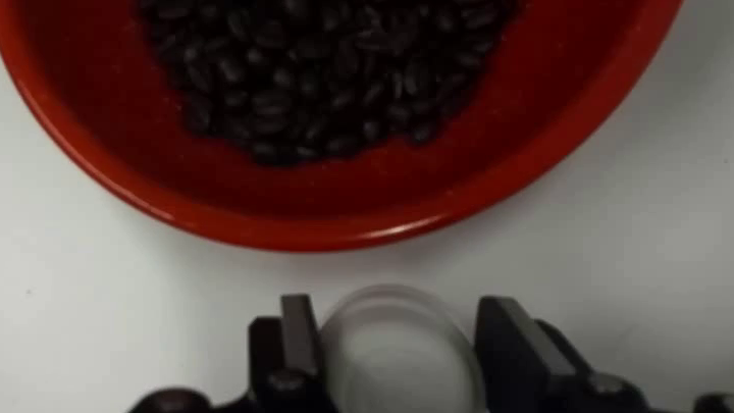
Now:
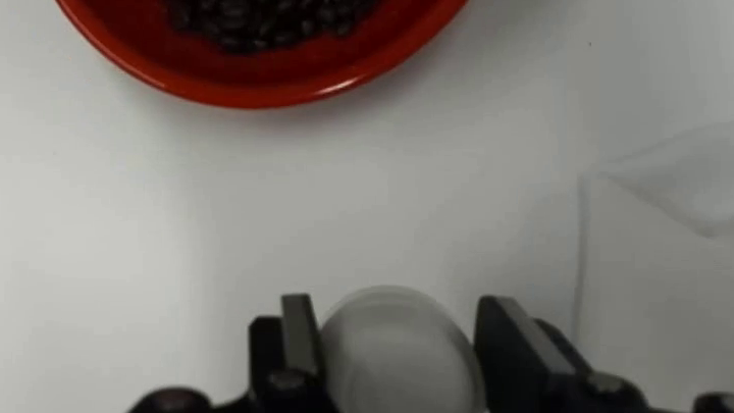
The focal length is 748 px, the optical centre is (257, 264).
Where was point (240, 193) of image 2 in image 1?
hidden
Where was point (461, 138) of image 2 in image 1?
[590, 283]
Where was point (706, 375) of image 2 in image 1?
out of view
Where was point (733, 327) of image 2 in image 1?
out of view
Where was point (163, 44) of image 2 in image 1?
[173, 153]
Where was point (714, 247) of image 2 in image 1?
out of view
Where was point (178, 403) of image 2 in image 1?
on the gripper
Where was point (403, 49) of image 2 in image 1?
[525, 168]
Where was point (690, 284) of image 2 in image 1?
out of view
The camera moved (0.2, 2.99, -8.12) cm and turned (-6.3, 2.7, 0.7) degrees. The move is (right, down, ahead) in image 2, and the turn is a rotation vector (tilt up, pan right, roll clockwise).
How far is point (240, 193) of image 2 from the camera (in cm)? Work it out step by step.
Match in image 1: hidden, so can't triangulate
Depth by eye ≈ 30.1 cm
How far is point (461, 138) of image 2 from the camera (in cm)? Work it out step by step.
Match in image 1: (590, 283)
Lens distortion: small
With the camera's turn undone = (590, 283) rotated by (6.3, -2.7, -0.7) degrees = (549, 197)
Parallax in x = 549 − 461 = 88 px
Pixels from centre = 549 − 257 = 292 px
Depth = (focal length × move right − pixels from centre × move ahead) / parallax = (748 × 0.2 − 292 × (-8.12)) / 88 = (149.6 − (-2371.04)) / 88 = 2520.64 / 88 = 28.6 cm
